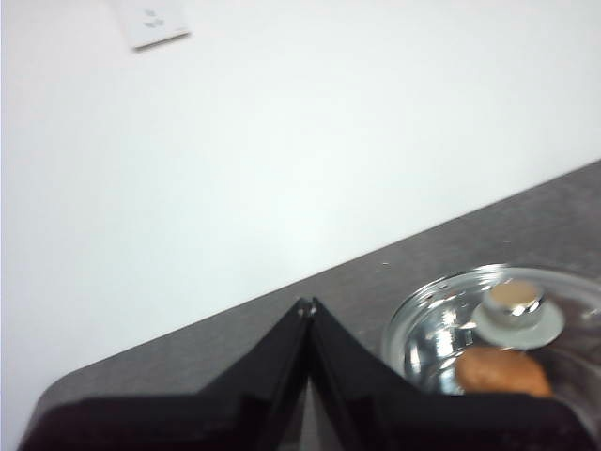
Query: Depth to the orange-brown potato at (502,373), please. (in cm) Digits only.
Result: 39.6
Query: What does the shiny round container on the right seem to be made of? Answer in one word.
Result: Metal
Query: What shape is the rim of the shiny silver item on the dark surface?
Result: The rim is round.
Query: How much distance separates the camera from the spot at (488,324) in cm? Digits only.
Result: 36.6
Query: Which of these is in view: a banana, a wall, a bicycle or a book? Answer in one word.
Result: Wall
